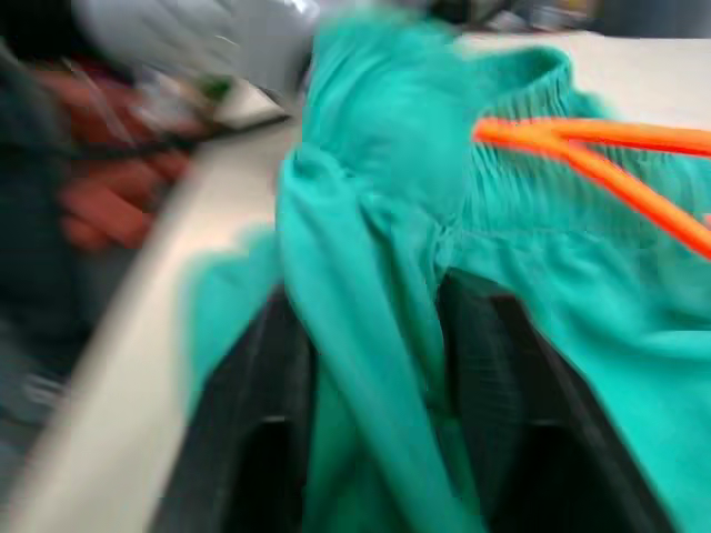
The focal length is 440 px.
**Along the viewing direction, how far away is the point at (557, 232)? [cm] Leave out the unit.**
11.0

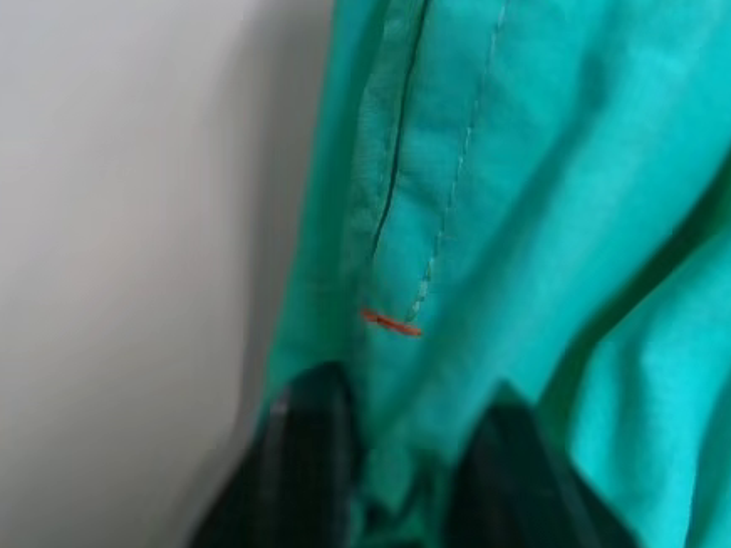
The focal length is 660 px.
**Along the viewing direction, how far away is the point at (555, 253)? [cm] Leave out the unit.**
8.3

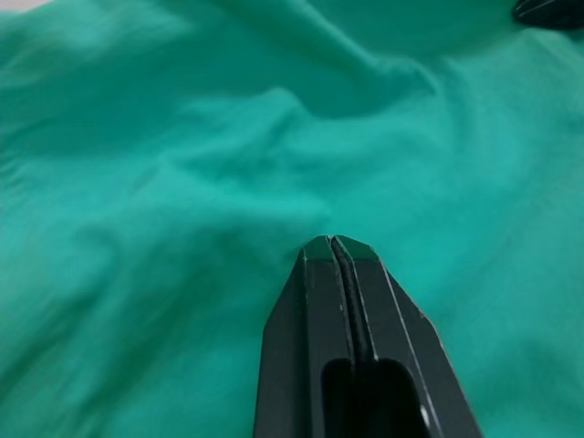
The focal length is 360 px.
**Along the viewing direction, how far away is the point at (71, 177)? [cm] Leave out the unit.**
9.7

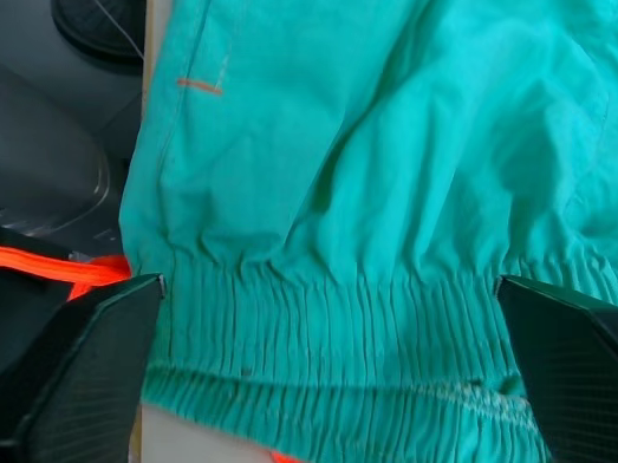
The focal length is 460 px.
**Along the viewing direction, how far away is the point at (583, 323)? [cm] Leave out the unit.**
7.3

